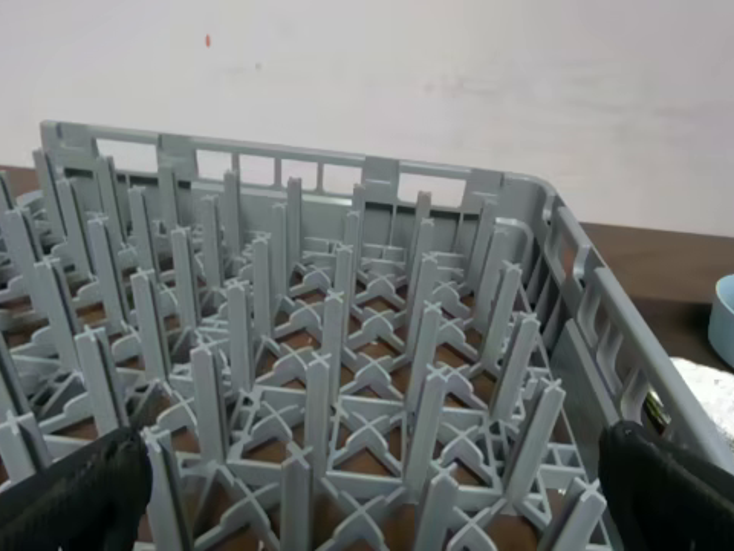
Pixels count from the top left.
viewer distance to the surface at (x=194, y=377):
9.0 inches
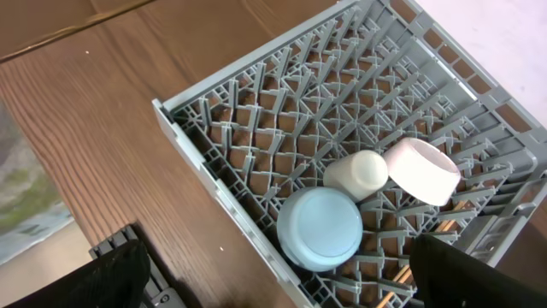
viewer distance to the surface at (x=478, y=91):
20.2 inches
